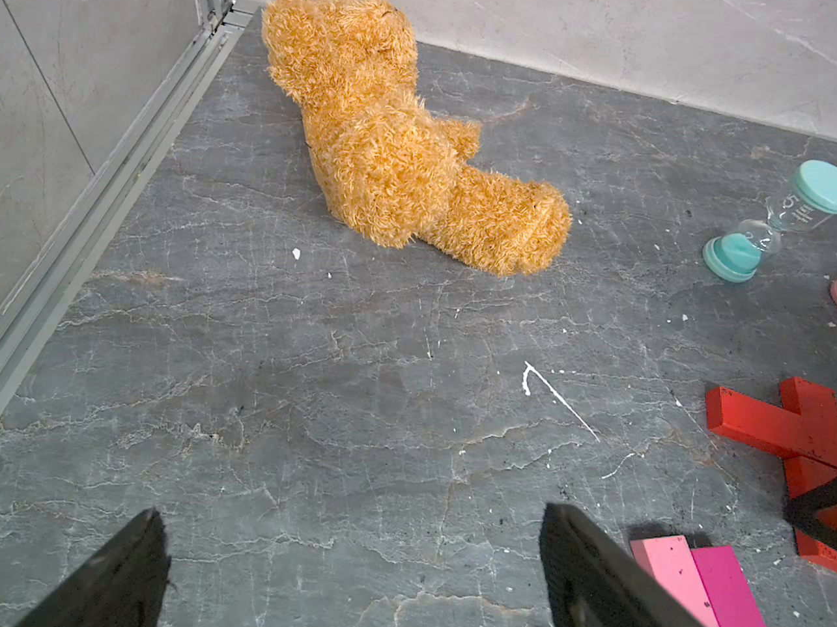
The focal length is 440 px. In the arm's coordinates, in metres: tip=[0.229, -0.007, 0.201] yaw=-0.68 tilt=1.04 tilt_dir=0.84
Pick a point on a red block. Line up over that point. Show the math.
Red block: pixel (809, 475)
Spot straight below the gripper: (331, 573)
Gap right in the picture ≈ 0.324 m
Gap up in the picture ≈ 0.051 m
Picture right, in the arm's axes = (cos(yaw), sin(yaw)) = (cos(-0.68), sin(-0.68)) = (0.778, -0.629)
Picture up, in the arm's axes = (-sin(yaw), cos(yaw)) = (0.629, 0.778)
Move = gap right * picture right + gap up * picture up = 0.324 * (0.778, -0.629) + 0.051 * (0.629, 0.778) = (0.284, -0.164) m
New position = tip + move = (0.229, -0.007) + (0.284, -0.164) = (0.513, -0.171) m
Length of the move = sqrt(0.284^2 + (-0.164)^2) = 0.328 m
Lined up already (within 0.02 m)? 0.328 >= 0.02, so no
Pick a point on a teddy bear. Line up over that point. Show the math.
Teddy bear: pixel (400, 182)
Spot straight below the gripper: (331, 573)
Gap right in the picture ≈ 0.027 m
Gap up in the picture ≈ 0.153 m
Picture right, in the arm's axes = (cos(yaw), sin(yaw)) = (cos(-0.68), sin(-0.68)) = (0.778, -0.629)
Picture up, in the arm's axes = (-sin(yaw), cos(yaw)) = (0.629, 0.778)
Move = gap right * picture right + gap up * picture up = 0.027 * (0.778, -0.629) + 0.153 * (0.629, 0.778) = (0.117, 0.102) m
New position = tip + move = (0.229, -0.007) + (0.117, 0.102) = (0.346, 0.095) m
Length of the move = sqrt(0.117^2 + 0.102^2) = 0.155 m
Lined up already (within 0.02 m)? 0.155 >= 0.02, so no
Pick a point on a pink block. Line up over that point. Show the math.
Pink block: pixel (731, 597)
Spot straight below the gripper: (331, 573)
Gap right in the picture ≈ 0.233 m
Gap up in the picture ≈ -0.013 m
Picture right, in the arm's axes = (cos(yaw), sin(yaw)) = (cos(-0.68), sin(-0.68)) = (0.778, -0.629)
Picture up, in the arm's axes = (-sin(yaw), cos(yaw)) = (0.629, 0.778)
Move = gap right * picture right + gap up * picture up = 0.233 * (0.778, -0.629) + (-0.013) * (0.629, 0.778) = (0.173, -0.157) m
New position = tip + move = (0.229, -0.007) + (0.173, -0.157) = (0.402, -0.164) m
Length of the move = sqrt(0.173^2 + (-0.157)^2) = 0.234 m
Lined up already (within 0.02 m)? 0.234 >= 0.02, so no
